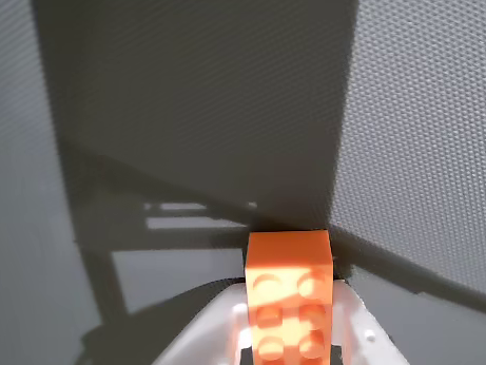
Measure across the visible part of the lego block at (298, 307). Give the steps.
Real size: about 1.9 cm
Opposite edges: (248, 309), (331, 306)
Size in pixels = sqrt((331 - 248)^2 + (309 - 306)^2) = 83 px
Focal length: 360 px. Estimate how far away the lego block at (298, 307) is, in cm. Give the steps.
Distance = focal length * real size / size in pixels = 360 * 1.9 / 83 = 8.2 cm
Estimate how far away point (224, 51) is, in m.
0.074
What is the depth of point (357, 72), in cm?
7.5
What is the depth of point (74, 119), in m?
0.080
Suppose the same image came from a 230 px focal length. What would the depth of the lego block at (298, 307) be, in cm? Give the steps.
Distance = focal length * real size / size in pixels = 230 * 1.9 / 83 = 5.3 cm
